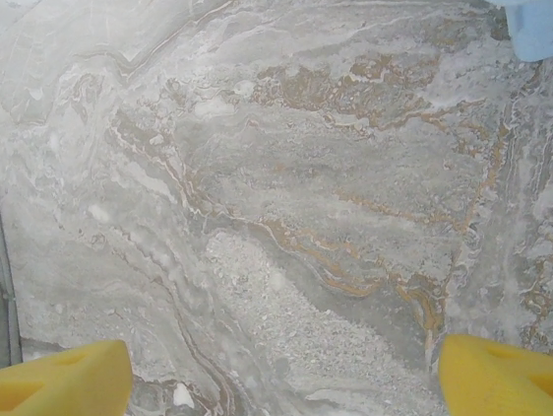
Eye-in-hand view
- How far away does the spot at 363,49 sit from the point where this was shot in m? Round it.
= 0.23
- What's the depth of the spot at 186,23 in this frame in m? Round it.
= 0.31
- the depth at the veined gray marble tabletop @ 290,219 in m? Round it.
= 0.25
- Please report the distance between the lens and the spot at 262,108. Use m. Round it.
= 0.26
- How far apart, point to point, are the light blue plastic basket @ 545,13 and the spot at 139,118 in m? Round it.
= 0.29
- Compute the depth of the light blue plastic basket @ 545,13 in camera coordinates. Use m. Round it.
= 0.13
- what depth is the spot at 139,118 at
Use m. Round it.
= 0.33
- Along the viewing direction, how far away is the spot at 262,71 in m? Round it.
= 0.26
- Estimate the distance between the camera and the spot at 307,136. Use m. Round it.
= 0.24
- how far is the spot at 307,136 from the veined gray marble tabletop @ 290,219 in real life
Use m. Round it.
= 0.05
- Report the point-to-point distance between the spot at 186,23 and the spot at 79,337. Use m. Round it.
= 0.30
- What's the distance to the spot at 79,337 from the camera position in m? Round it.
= 0.37
